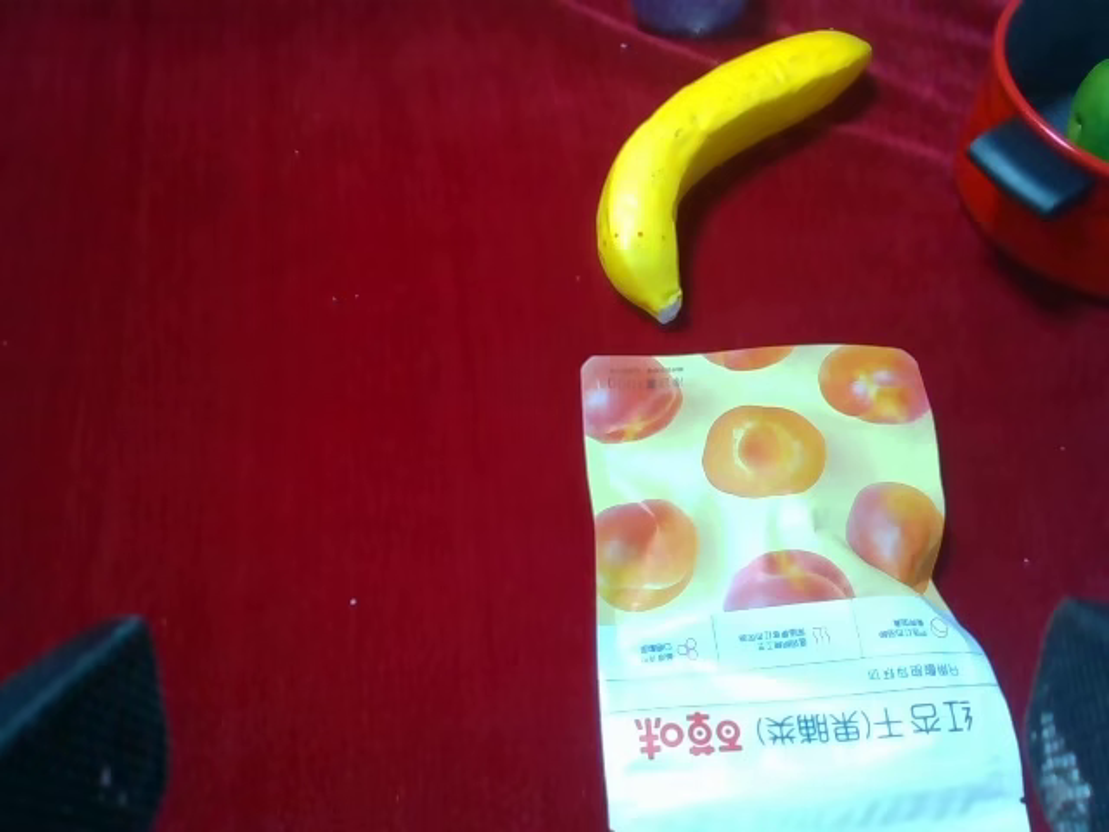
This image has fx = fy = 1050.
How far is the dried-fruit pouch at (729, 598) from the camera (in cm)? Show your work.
Actual size ≈ 12.0 cm
Endpoints: (598, 606), (933, 586)
Size in the image = √((933 - 598)² + (606 - 586)²) = 336 px
Depth = focal length · actual size / size in the image = 1050 · 12.0 / 336 = 37.5 cm
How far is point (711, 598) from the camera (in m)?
0.366
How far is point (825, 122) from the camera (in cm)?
51.1
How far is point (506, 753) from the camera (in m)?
0.352
